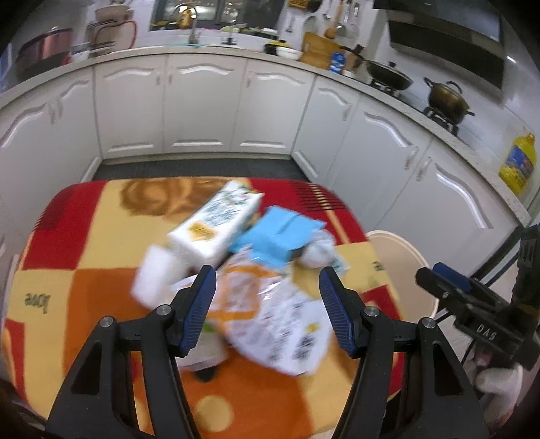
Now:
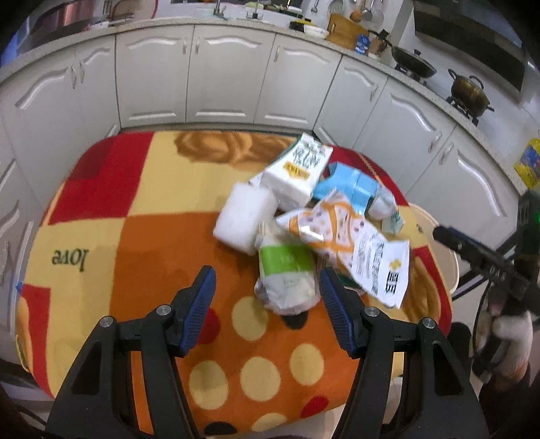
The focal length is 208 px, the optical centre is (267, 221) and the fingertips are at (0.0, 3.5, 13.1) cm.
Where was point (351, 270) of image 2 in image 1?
[240, 341]
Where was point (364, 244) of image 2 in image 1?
[276, 305]
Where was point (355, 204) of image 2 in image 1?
[273, 259]
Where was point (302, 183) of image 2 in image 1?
[205, 245]
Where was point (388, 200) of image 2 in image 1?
[324, 247]
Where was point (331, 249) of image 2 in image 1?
[220, 319]
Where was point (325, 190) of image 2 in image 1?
[243, 245]
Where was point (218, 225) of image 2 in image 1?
[134, 285]
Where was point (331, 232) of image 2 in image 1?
[220, 300]
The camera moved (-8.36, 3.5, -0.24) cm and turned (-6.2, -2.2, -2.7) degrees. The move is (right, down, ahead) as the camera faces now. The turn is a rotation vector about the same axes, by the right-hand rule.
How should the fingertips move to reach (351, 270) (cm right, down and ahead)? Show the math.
Same point in image 1: (240, 341)
Lens distortion: too large to triangulate
Depth: about 14.6 cm
Right of the camera: about 6.4 cm
Down from the camera: about 3.7 cm
From the fingertips = (right, down, depth) - fingertips = (6.4, 3.7, 14.6) - (0.0, 3.5, 13.1) = (6.4, 0.2, 1.5) cm
Between the fingers? no
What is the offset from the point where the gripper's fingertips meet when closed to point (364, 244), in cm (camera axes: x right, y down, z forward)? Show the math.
Same point in image 1: (276, 305)
Lens distortion: too large to triangulate
Depth: about 19.2 cm
Right of the camera: about 9.8 cm
Down from the camera: about 2.3 cm
From the fingertips = (right, down, depth) - fingertips = (9.8, 2.3, 19.2) - (0.0, 3.5, 13.1) = (9.8, -1.2, 6.1) cm
Between the fingers? no
